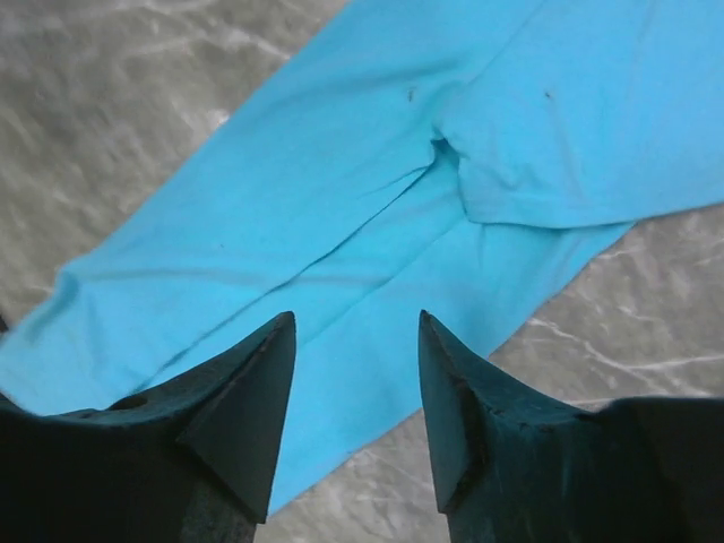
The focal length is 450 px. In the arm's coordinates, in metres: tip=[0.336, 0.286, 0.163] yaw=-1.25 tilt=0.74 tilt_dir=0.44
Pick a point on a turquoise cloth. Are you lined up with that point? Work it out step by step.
Turquoise cloth: pixel (448, 153)
Where the gripper would land if it went straight down: (389, 266)
Gap right in the image ≈ 0.037 m
Gap up in the image ≈ 0.072 m
Image right, in the arm's axes = (cos(yaw), sin(yaw)) = (cos(-1.25), sin(-1.25)) = (0.315, -0.949)
Image up, in the arm's axes = (-sin(yaw), cos(yaw)) = (0.949, 0.315)
Move = gap right · image right + gap up · image up = 0.037 · (0.315, -0.949) + 0.072 · (0.949, 0.315) = (0.080, -0.012) m
Target = tip + move = (0.336, 0.286) + (0.080, -0.012) = (0.416, 0.274) m
Length of the move = √(0.080² + (-0.012)²) = 0.081 m
Lined up (within 0.02 m)? 0.081 ≥ 0.02, so no
